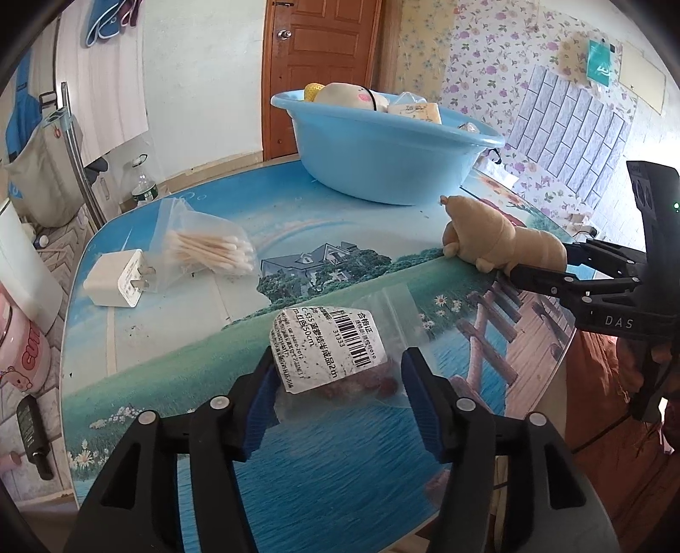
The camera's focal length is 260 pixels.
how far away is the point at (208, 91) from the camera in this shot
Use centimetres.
about 100.1 cm
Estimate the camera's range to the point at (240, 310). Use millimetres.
about 149 mm
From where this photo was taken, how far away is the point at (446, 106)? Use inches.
about 52.4 in
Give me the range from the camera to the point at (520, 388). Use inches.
about 4.8 in
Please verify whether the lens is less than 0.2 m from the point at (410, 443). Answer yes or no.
yes
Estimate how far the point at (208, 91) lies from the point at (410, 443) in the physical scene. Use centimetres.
about 163.4 cm
